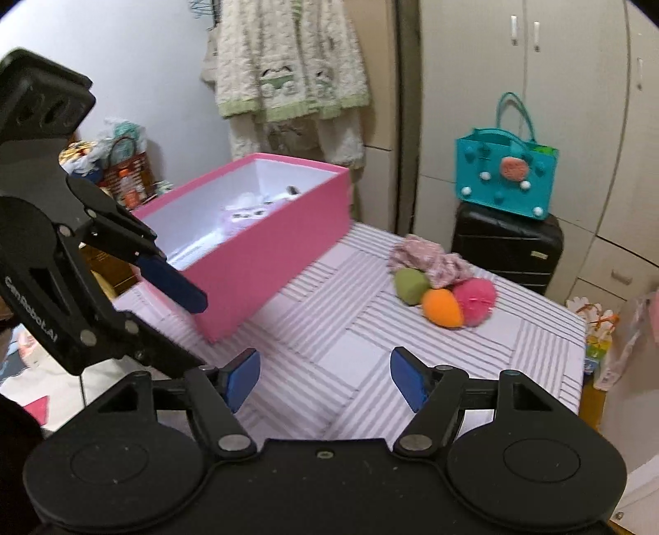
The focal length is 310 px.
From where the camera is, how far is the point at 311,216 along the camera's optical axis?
0.385 metres

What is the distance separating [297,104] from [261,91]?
129mm

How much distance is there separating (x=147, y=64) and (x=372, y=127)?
41.95 inches

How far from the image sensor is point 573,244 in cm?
78.6

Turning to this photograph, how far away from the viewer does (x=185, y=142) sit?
1274mm

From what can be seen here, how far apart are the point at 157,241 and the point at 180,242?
0.147 feet

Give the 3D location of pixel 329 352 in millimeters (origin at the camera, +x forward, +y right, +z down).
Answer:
(311, 5, 70)

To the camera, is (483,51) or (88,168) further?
(88,168)

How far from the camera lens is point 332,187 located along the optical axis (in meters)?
0.396

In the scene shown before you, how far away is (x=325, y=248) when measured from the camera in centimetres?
44.0

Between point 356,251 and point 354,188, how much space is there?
39.80 inches

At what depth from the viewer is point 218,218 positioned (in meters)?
0.499

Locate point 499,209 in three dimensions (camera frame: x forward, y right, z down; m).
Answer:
(0.764, 0.504, -0.216)

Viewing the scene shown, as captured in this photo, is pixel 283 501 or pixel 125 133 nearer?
pixel 283 501

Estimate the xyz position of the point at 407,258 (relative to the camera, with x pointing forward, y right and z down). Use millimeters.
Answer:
(354, 98, -31)

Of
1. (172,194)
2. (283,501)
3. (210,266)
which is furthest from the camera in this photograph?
(172,194)

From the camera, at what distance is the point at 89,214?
13.9cm

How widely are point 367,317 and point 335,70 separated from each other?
39.06 inches

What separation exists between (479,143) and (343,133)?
624 mm

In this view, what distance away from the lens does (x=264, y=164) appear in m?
0.508

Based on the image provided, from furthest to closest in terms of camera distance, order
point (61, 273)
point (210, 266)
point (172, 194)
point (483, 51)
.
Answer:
point (483, 51) → point (172, 194) → point (210, 266) → point (61, 273)

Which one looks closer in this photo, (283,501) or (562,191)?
(283,501)

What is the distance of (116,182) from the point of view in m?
0.982
